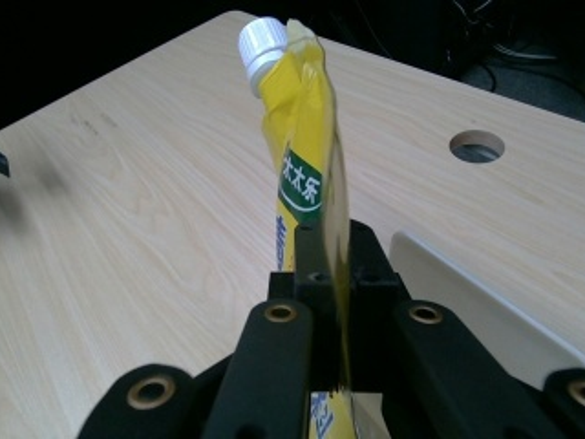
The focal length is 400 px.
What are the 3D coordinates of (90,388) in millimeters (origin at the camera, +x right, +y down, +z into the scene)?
(-151, 127, 295)

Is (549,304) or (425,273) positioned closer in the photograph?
(425,273)

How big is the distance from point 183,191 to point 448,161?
269 mm

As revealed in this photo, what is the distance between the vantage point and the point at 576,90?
1.47 m

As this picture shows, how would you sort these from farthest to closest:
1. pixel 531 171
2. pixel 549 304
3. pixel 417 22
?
pixel 417 22 → pixel 531 171 → pixel 549 304

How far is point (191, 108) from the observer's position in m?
0.53

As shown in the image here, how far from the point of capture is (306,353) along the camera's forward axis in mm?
60

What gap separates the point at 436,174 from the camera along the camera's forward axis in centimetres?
37.0

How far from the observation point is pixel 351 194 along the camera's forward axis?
14.72 inches

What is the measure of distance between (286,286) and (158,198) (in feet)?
1.19

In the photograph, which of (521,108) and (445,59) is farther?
(445,59)

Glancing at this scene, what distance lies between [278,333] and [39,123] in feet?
2.18

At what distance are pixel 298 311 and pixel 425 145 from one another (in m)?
0.36

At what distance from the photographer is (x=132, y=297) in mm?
343

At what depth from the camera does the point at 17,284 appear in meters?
0.38

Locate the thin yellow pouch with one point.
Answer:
(302, 156)

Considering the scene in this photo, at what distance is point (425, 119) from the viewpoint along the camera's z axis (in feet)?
1.39

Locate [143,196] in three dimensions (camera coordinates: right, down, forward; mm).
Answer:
(-161, -25, 429)
